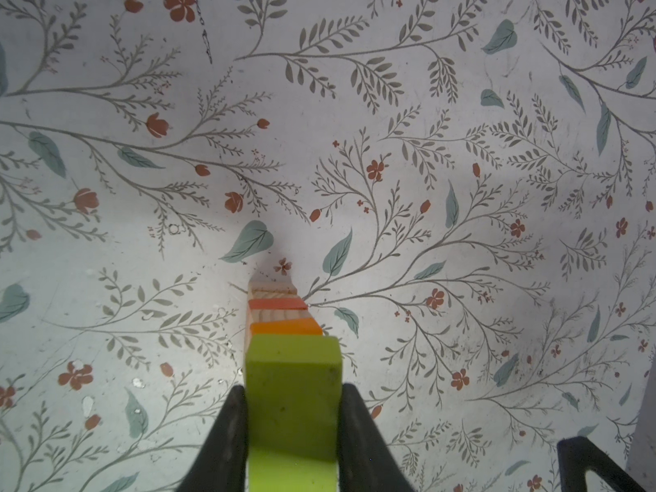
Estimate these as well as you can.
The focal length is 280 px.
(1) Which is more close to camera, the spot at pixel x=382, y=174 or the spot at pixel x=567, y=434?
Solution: The spot at pixel x=382, y=174
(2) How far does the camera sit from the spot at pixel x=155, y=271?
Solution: 0.152 m
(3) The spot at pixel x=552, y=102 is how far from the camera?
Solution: 0.241 m
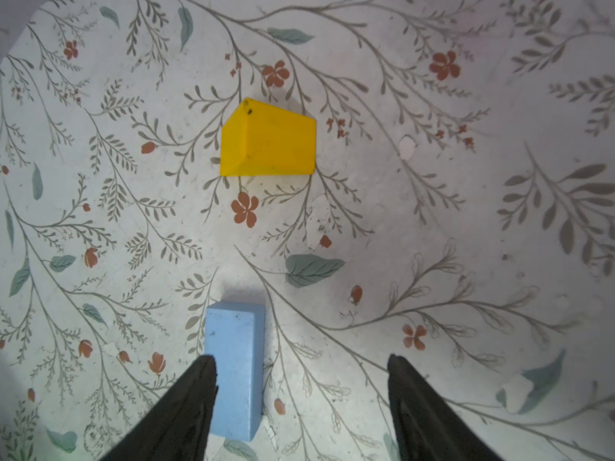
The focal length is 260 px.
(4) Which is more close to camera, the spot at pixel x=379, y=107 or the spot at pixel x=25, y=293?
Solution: The spot at pixel x=379, y=107
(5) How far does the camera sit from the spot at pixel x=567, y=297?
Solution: 0.117 m
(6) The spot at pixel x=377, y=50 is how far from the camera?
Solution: 0.137 m
